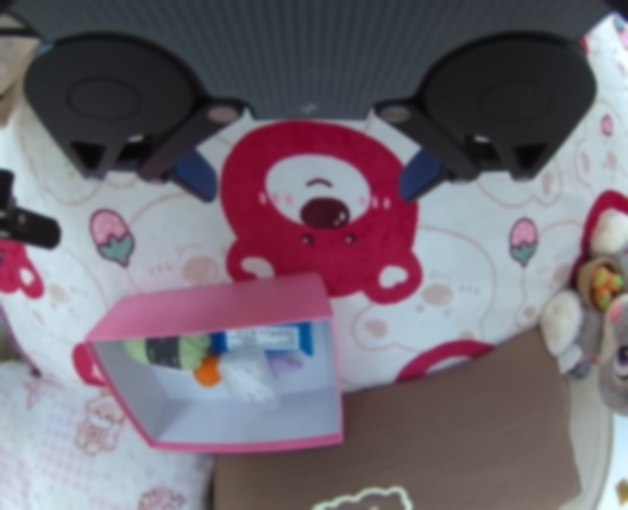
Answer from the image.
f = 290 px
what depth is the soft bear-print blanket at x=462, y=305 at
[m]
0.403m from the camera.
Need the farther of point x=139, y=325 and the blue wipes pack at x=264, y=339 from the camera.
The blue wipes pack at x=264, y=339, it's more distant.
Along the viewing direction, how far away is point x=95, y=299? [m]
0.349m.
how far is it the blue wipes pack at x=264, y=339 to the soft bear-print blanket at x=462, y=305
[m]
Roughly 0.294m.
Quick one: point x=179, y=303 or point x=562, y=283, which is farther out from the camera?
Point x=562, y=283 is farther.
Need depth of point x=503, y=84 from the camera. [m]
About 0.043m.
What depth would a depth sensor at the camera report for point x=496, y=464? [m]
It's about 0.285m away.
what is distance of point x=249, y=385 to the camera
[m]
0.343m or so.
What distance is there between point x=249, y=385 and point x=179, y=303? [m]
Close to 0.133m.
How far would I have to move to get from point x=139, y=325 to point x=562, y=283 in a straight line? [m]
Close to 0.678m.
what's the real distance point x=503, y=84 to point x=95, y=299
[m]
Around 0.483m, point to point.
